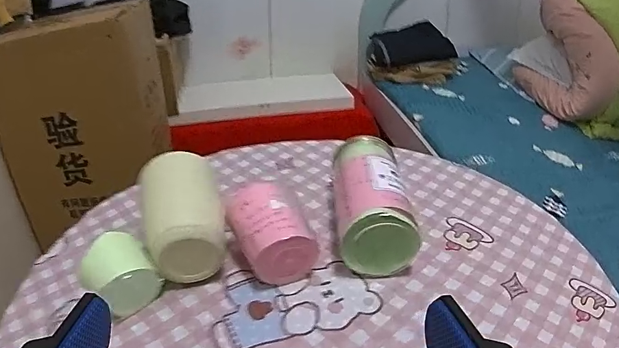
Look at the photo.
[request] Suppose the green cup at (x=116, y=268) got nudged directly away from the pink cup at (x=276, y=240). Would it move to the right or left in the image?
[reply] left
[request] If the image were rotated by 180 degrees, would the green cup at (x=116, y=268) lie to the right or left of the pink cup at (x=276, y=240)?
[reply] right
